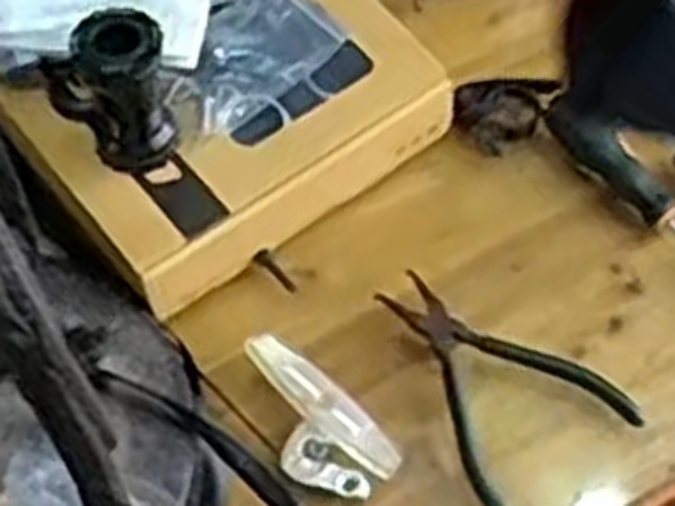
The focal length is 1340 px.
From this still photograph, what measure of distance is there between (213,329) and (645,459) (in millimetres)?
254

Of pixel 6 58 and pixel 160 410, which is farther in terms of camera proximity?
pixel 6 58

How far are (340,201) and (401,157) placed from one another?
4.6cm

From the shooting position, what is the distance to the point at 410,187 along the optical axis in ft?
2.68

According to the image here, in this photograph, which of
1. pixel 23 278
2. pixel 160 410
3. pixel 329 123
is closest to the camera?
pixel 23 278

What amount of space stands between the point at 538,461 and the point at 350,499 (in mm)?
107

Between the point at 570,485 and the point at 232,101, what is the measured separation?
11.65 inches

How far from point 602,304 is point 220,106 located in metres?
0.26

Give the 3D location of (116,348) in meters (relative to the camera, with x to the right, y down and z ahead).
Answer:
(-0.118, 0.051, 0.730)

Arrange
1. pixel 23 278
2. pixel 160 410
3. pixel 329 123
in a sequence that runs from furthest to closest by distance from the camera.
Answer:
pixel 329 123
pixel 160 410
pixel 23 278

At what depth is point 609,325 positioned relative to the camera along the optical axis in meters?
0.78

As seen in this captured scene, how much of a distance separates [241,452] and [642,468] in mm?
220

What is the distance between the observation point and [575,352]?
2.531 feet

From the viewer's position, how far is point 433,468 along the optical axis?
2.392 ft

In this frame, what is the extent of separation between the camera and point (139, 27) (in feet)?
2.35

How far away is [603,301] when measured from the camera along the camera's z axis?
0.79m

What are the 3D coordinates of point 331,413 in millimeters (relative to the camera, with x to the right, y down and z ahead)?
(-3, 89, 744)

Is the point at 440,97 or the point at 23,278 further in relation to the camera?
the point at 440,97

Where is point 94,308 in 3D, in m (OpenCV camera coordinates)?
(-0.134, 0.030, 0.748)

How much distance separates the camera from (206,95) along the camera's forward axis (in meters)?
0.79

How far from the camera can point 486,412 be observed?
0.75 metres

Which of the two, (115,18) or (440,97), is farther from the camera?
(440,97)

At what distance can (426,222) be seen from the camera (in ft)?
2.65
